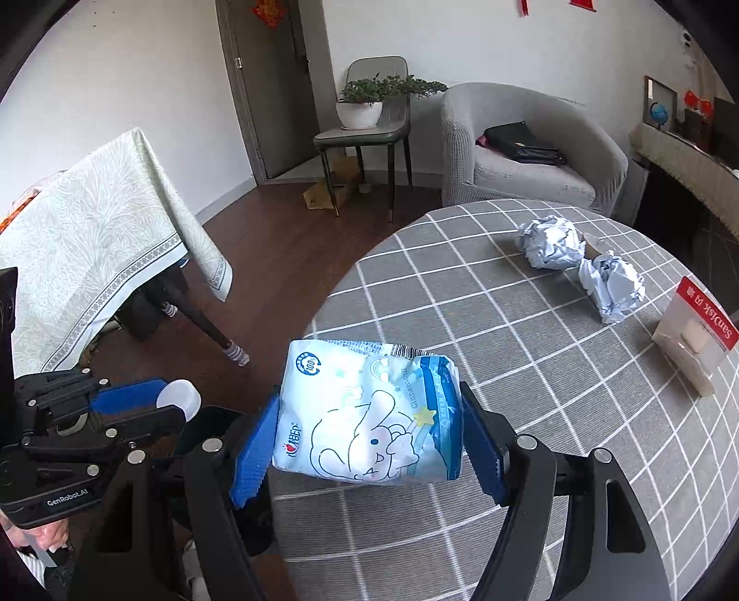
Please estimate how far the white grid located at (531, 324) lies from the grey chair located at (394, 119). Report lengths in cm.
144.1 centimeters.
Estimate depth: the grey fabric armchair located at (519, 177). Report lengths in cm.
78.9 centimeters.
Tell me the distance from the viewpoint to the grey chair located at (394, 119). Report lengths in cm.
121.2 centimeters.
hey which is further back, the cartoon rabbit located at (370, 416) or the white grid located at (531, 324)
The white grid.
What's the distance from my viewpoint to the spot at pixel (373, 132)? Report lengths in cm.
106.9 centimeters.
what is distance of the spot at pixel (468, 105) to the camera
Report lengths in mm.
860 millimeters.
